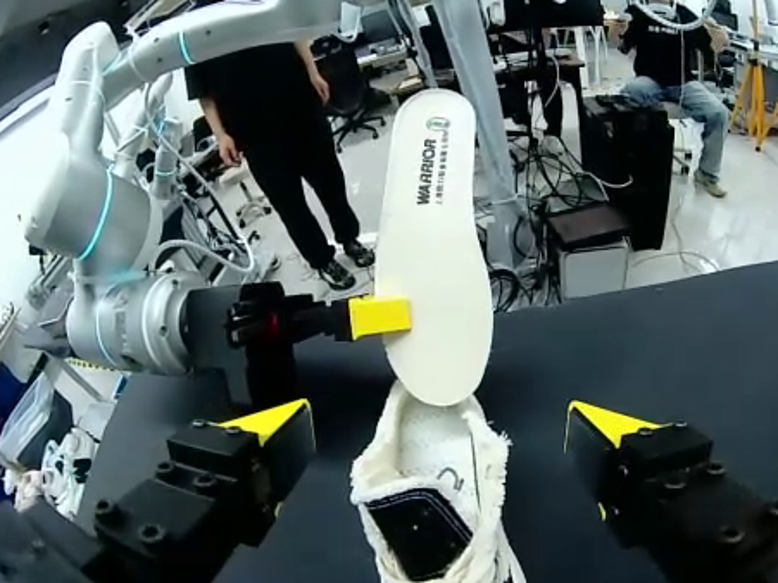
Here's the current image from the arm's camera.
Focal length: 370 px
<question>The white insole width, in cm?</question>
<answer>About 7.0 centimetres.</answer>
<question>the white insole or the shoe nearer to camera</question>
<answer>The shoe.</answer>
